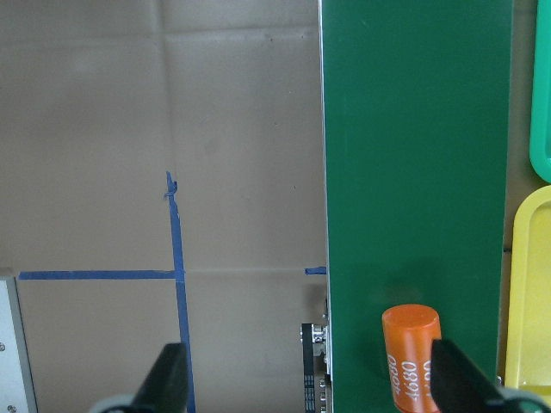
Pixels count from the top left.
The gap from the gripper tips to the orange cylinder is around 17 centimetres.
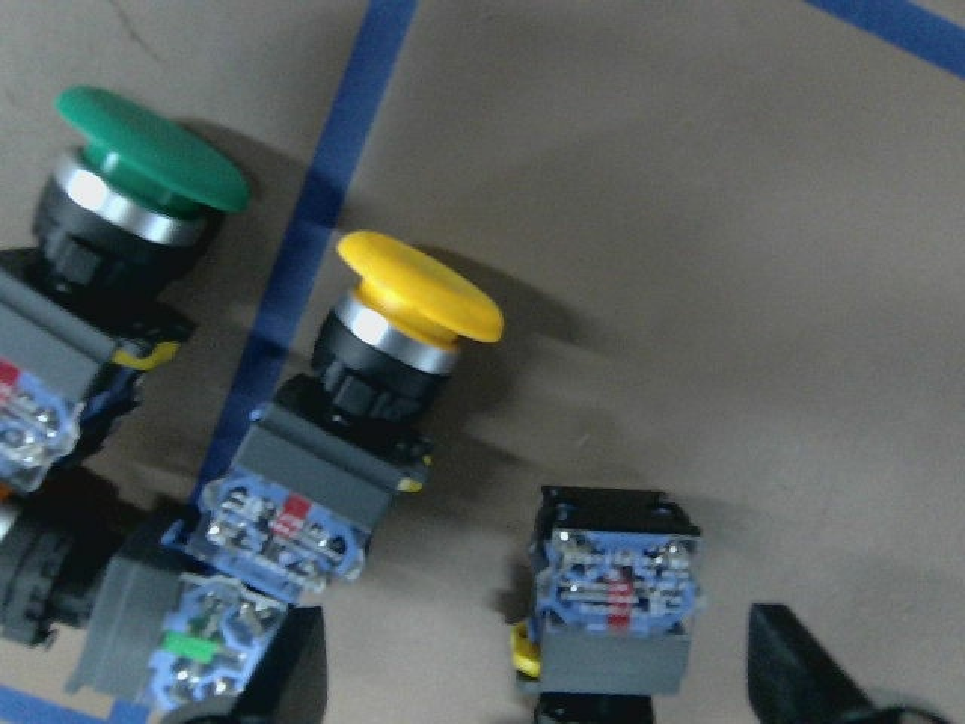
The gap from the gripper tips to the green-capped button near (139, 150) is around 13 centimetres.
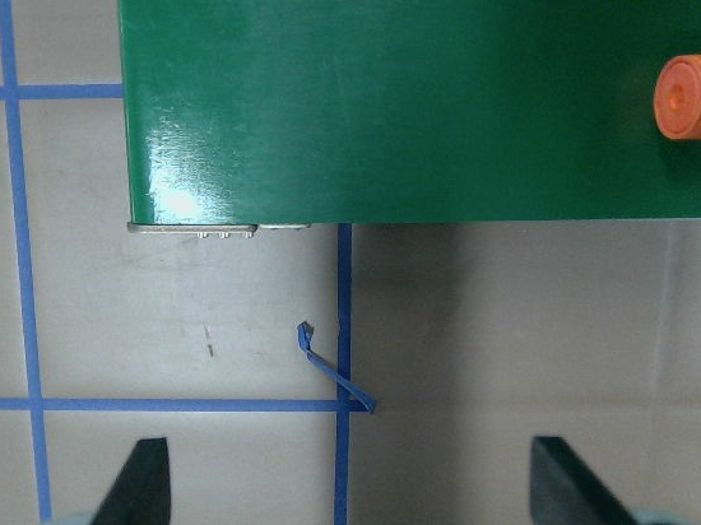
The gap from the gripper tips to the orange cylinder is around 29 centimetres.
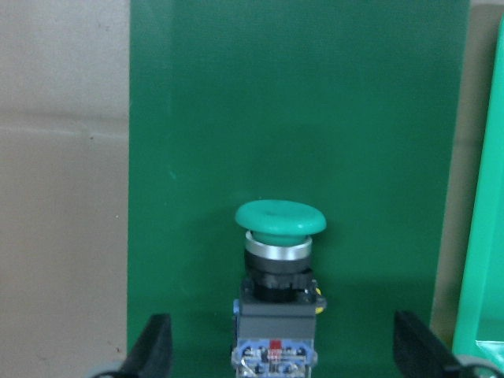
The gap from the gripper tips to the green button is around 5 centimetres.
